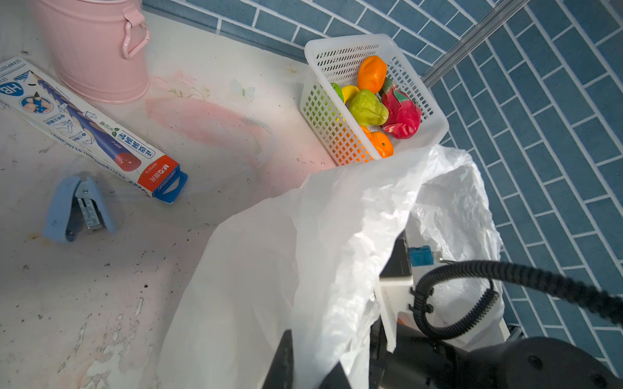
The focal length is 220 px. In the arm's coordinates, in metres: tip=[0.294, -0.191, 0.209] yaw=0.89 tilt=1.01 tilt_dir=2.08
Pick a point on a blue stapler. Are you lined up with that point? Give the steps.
Blue stapler: pixel (77, 208)
Going straight down, the gripper lands at: (304, 332)
Error right in the image ≈ -0.151 m
Error up in the image ≈ 0.102 m
Image right, in the arm's axes = (cos(yaw), sin(yaw)) = (cos(0.89), sin(0.89)) = (0.629, 0.777)
Image up, in the arm's axes = (-sin(yaw), cos(yaw)) = (-0.777, 0.629)
Move = error right * image right + error up * image up = -0.151 * (0.629, 0.777) + 0.102 * (-0.777, 0.629) = (-0.174, -0.053) m
Target = tip + move = (0.294, -0.191) + (-0.174, -0.053) = (0.120, -0.244) m
Length of the move = sqrt((-0.174)^2 + (-0.053)^2) = 0.182 m
Lined up (within 0.02 m)? 0.182 >= 0.02, so no
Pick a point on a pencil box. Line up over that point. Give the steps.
Pencil box: pixel (91, 131)
Going straight down, the gripper lands at: (304, 332)
Error right in the image ≈ -0.164 m
Error up in the image ≈ 0.185 m
Image right, in the arm's axes = (cos(yaw), sin(yaw)) = (cos(0.89), sin(0.89)) = (0.629, 0.777)
Image up, in the arm's axes = (-sin(yaw), cos(yaw)) = (-0.777, 0.629)
Move = error right * image right + error up * image up = -0.164 * (0.629, 0.777) + 0.185 * (-0.777, 0.629) = (-0.247, -0.011) m
Target = tip + move = (0.294, -0.191) + (-0.247, -0.011) = (0.047, -0.202) m
Length of the move = sqrt((-0.247)^2 + (-0.011)^2) = 0.247 m
Lined up to begin with (within 0.02 m)? 0.247 >= 0.02, so no
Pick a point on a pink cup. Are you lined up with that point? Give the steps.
Pink cup: pixel (94, 50)
Going straight down, the gripper lands at: (304, 332)
Error right in the image ≈ -0.166 m
Error up in the image ≈ 0.235 m
Image right, in the arm's axes = (cos(yaw), sin(yaw)) = (cos(0.89), sin(0.89)) = (0.629, 0.777)
Image up, in the arm's axes = (-sin(yaw), cos(yaw)) = (-0.777, 0.629)
Move = error right * image right + error up * image up = -0.166 * (0.629, 0.777) + 0.235 * (-0.777, 0.629) = (-0.287, 0.019) m
Target = tip + move = (0.294, -0.191) + (-0.287, 0.019) = (0.007, -0.172) m
Length of the move = sqrt((-0.287)^2 + 0.019^2) = 0.288 m
Lined up (within 0.02 m)? 0.288 >= 0.02, so no
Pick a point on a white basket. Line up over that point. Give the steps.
White basket: pixel (336, 134)
Going straight down, the gripper lands at: (304, 332)
Error right in the image ≈ 0.150 m
Error up in the image ≈ 0.282 m
Image right, in the arm's axes = (cos(yaw), sin(yaw)) = (cos(0.89), sin(0.89)) = (0.629, 0.777)
Image up, in the arm's axes = (-sin(yaw), cos(yaw)) = (-0.777, 0.629)
Move = error right * image right + error up * image up = 0.150 * (0.629, 0.777) + 0.282 * (-0.777, 0.629) = (-0.125, 0.294) m
Target = tip + move = (0.294, -0.191) + (-0.125, 0.294) = (0.169, 0.103) m
Length of the move = sqrt((-0.125)^2 + 0.294^2) = 0.319 m
Lined up to begin with (within 0.02 m)? 0.319 >= 0.02, so no
